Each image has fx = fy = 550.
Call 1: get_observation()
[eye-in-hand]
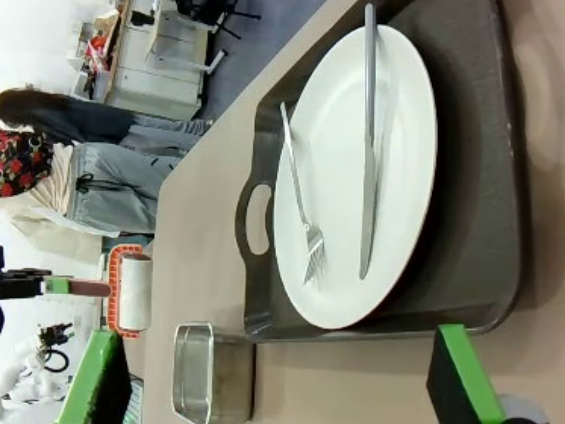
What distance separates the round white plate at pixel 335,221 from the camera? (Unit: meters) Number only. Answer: 0.476
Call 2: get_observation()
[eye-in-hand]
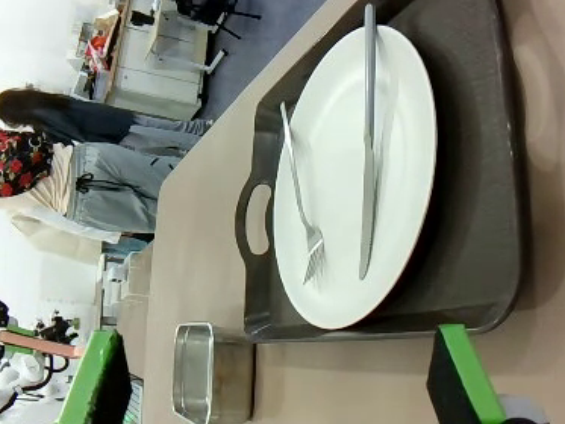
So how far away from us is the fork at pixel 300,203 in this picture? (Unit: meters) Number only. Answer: 0.523
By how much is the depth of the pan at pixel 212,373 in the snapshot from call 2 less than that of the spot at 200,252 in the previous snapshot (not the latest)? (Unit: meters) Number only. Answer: 0.308
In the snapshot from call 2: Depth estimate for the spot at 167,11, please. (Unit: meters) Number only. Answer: 4.429
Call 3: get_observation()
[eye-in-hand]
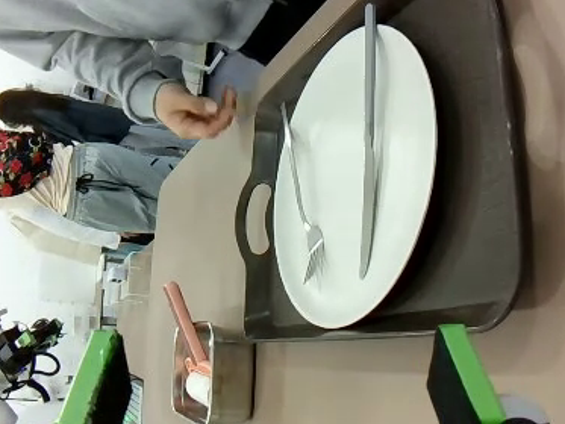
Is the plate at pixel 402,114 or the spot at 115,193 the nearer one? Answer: plate at pixel 402,114
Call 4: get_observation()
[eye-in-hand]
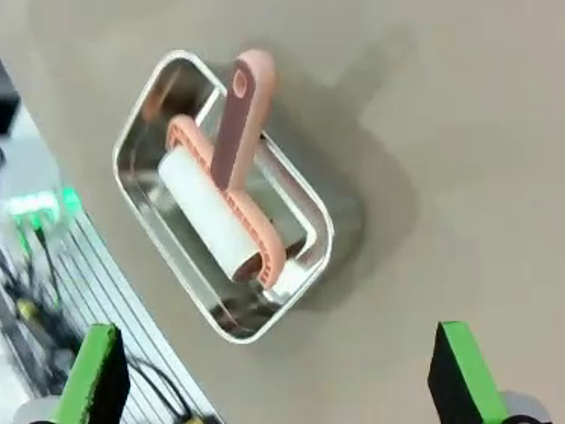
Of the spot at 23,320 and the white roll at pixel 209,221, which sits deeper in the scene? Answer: spot at 23,320
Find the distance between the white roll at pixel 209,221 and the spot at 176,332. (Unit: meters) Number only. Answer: 0.151
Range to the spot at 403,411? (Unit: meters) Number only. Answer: 0.349
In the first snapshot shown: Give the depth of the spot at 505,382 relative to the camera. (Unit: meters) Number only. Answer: 0.290
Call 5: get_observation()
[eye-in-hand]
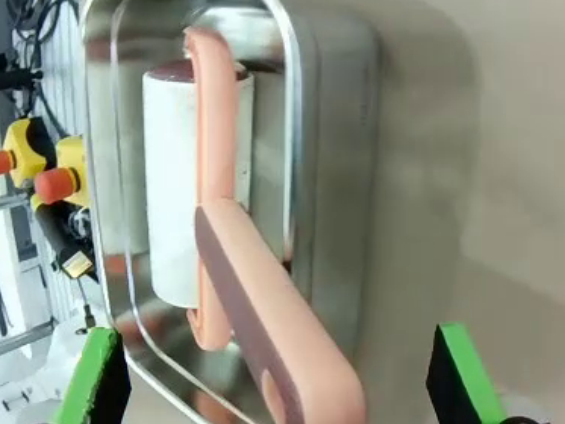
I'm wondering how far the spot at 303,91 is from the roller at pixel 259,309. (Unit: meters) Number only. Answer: 0.059
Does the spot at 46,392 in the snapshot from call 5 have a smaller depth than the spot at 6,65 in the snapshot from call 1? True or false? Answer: True.
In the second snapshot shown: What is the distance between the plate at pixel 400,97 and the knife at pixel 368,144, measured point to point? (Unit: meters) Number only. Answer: 0.046
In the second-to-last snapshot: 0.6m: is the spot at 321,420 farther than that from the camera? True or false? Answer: False.
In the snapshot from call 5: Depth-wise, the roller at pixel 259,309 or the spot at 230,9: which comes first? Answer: roller at pixel 259,309
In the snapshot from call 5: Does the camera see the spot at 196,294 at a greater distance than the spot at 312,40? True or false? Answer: True.
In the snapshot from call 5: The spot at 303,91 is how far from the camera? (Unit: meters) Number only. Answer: 0.145
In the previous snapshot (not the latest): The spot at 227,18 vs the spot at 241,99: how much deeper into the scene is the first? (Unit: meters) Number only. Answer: 0.116
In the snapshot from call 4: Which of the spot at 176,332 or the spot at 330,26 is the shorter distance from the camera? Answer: spot at 330,26
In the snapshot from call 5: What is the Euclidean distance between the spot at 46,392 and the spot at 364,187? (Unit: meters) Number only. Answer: 0.577
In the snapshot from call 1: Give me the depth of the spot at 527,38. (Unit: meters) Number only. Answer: 0.309
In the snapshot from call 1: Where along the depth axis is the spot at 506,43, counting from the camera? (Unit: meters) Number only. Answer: 0.311
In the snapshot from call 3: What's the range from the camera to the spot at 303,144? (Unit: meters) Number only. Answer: 0.545
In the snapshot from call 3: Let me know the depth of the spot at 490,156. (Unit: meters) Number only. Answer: 0.328
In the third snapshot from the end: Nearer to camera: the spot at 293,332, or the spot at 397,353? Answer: spot at 397,353
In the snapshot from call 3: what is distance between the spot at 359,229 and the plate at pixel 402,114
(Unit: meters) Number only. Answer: 0.099
